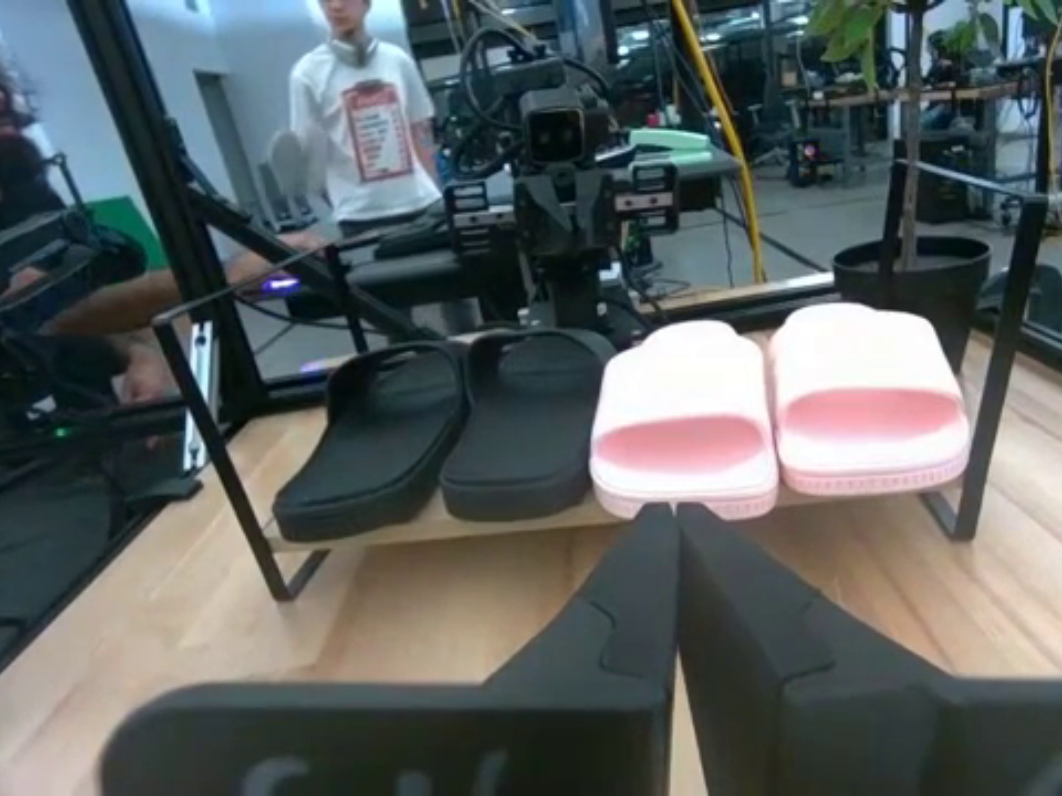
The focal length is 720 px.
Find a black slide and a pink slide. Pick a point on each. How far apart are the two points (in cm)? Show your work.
Black slide: at (361, 487), depth: about 38.4 cm
Pink slide: at (680, 441), depth: about 37.5 cm
Gap across the image: about 17.2 cm
Depth gap = 38.4 - 37.5 = 0.9 cm
Straight-line distance = sqrt(gap across the image^2 + depth gap^2) = sqrt(17.2^2 + 0.9^2) = 17.2 cm
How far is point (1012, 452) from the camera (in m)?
0.46
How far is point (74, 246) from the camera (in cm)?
85.0
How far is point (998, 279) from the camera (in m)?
0.58
